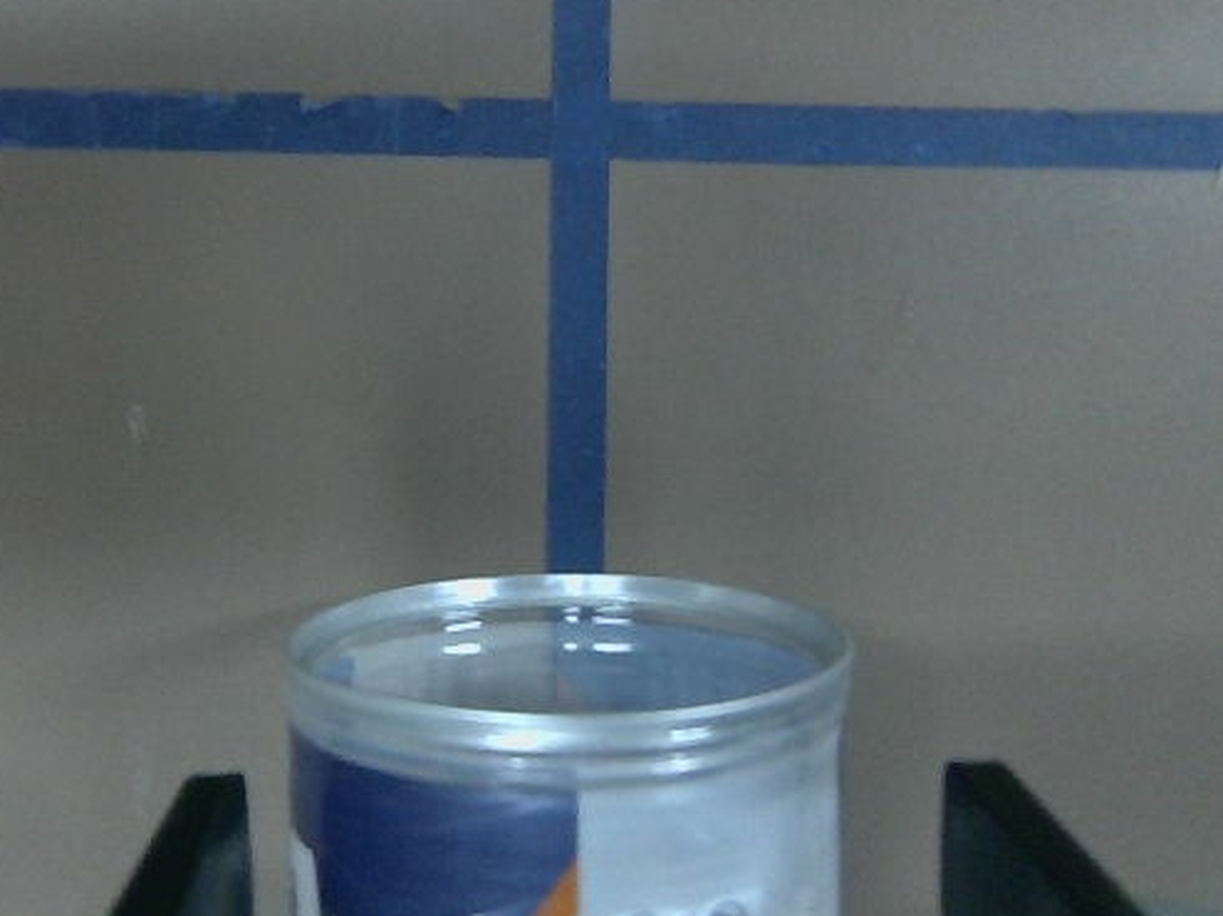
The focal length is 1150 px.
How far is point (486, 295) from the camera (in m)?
0.19
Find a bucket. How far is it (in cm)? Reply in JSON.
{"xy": [573, 778], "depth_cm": 12.3}
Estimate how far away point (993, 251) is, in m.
0.20
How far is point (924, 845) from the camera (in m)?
0.20
